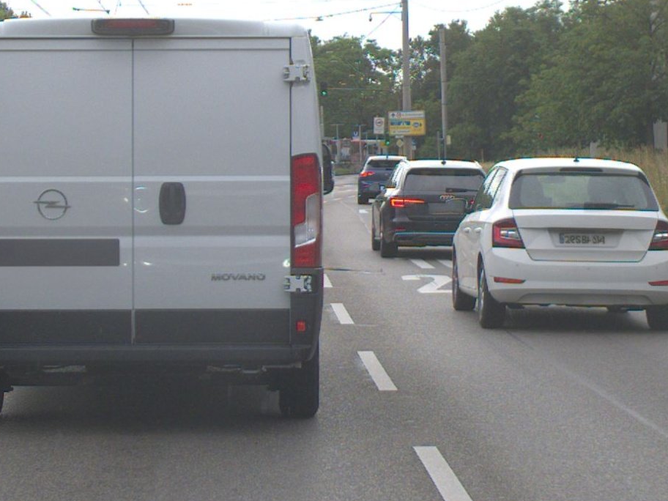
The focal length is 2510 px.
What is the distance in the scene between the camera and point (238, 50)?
41.3 ft

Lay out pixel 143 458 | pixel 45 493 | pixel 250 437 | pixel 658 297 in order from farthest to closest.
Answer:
pixel 658 297 → pixel 250 437 → pixel 143 458 → pixel 45 493

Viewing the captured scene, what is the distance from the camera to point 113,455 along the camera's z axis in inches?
490

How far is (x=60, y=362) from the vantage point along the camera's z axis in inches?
498

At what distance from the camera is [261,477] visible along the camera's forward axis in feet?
39.3

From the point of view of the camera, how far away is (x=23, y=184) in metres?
12.5

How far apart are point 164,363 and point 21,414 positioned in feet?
2.50

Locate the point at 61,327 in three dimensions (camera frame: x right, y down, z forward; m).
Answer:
(-1.38, 0.39, 12.69)

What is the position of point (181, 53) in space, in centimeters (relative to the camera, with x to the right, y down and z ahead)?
(-77, -98, 1259)

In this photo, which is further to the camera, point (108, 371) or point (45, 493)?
point (108, 371)

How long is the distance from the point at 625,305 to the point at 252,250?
8.14 metres

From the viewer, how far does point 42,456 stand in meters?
12.4

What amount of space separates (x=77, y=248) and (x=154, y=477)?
137 cm

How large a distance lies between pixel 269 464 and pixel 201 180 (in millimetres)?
1480

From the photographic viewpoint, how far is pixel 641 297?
20.3 metres

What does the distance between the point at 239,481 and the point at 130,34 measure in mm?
2417

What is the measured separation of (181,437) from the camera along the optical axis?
13.1 metres

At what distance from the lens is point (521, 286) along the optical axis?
2001cm

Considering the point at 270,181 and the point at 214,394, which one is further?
the point at 214,394

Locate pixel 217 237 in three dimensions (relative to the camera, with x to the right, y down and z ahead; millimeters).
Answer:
(-587, -63, 12602)

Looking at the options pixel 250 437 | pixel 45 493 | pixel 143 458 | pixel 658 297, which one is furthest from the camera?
pixel 658 297

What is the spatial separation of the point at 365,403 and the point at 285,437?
183cm

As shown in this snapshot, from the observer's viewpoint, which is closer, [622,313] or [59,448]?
[59,448]
